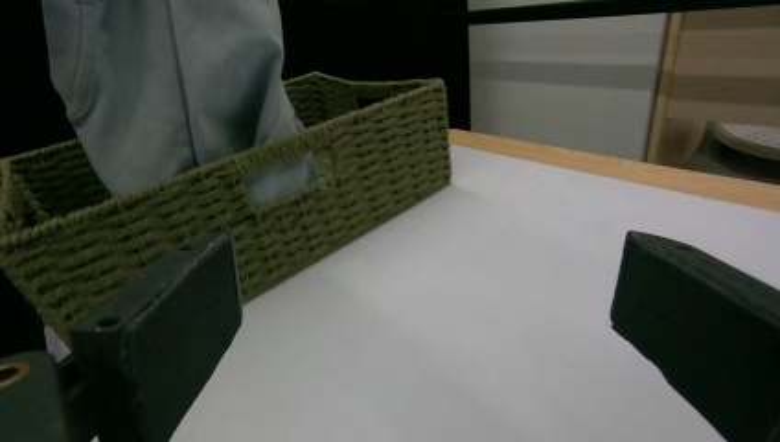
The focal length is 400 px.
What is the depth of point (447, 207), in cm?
42.2
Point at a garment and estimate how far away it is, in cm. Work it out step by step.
Position in the image: (175, 83)
Edge pixels: (62, 100), (279, 60)
Span in the image = sqrt((279 - 62)**2 + (100 - 60)**2) = 221 px
True span ~ 16.3 cm
Depth = focal length * true span / span in the image = 400 * 16.3 / 221 = 29.5 cm
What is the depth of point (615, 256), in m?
0.310
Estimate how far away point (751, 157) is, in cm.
142.2
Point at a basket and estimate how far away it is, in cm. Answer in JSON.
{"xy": [276, 212], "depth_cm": 33.2}
